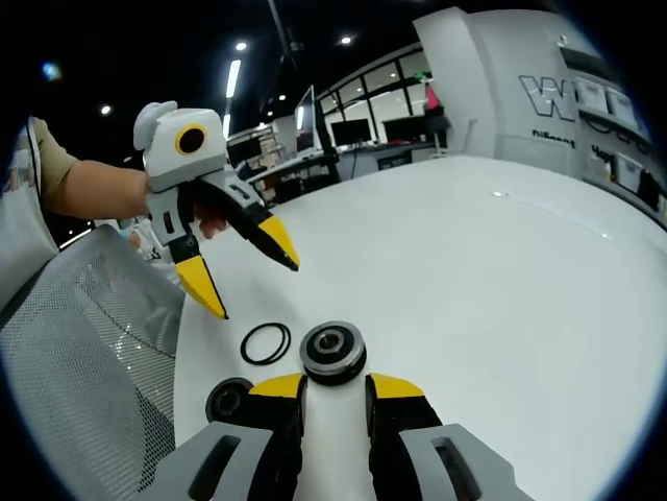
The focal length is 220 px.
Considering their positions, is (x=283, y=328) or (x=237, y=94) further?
(x=237, y=94)

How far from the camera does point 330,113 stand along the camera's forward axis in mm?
3545

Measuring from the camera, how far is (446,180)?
0.482 meters

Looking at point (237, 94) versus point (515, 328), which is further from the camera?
point (237, 94)

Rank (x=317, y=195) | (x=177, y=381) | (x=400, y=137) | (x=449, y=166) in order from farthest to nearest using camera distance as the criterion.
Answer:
(x=400, y=137)
(x=449, y=166)
(x=317, y=195)
(x=177, y=381)

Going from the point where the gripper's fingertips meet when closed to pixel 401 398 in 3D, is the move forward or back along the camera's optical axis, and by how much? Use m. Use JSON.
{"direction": "back", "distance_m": 0.051}

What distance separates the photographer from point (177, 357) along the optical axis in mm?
168

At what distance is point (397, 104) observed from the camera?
256.8cm

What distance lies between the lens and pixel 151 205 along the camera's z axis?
12.9 centimetres

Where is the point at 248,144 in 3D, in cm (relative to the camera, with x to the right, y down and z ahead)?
(-131.5, -179.8, 276.9)

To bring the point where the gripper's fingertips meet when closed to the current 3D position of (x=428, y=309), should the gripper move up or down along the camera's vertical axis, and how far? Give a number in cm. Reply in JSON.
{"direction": "up", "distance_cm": 2.6}

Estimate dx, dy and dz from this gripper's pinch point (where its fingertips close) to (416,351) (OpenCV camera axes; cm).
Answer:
(5.0, -0.3, 0.9)

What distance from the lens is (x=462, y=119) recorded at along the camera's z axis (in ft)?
4.852

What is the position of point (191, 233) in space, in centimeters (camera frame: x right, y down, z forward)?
(-10.8, -2.3, 13.7)

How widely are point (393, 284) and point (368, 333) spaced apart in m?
0.061

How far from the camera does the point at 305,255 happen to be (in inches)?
11.36

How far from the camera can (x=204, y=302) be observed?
12.1 cm

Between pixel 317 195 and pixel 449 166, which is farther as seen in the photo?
pixel 449 166

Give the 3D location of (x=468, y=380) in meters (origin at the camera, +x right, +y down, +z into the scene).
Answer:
(0.081, 0.071, 0.103)

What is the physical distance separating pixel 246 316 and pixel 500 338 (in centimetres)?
22.5

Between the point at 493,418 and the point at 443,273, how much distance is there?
0.463 feet

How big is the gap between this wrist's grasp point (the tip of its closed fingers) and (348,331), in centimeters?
2.3

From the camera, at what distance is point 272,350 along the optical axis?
163 mm

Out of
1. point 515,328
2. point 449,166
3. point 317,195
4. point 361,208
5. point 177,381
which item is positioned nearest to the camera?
point 515,328

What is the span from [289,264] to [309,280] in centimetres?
6.8

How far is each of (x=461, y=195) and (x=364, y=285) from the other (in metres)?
0.314

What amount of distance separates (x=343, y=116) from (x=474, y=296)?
418.4 centimetres
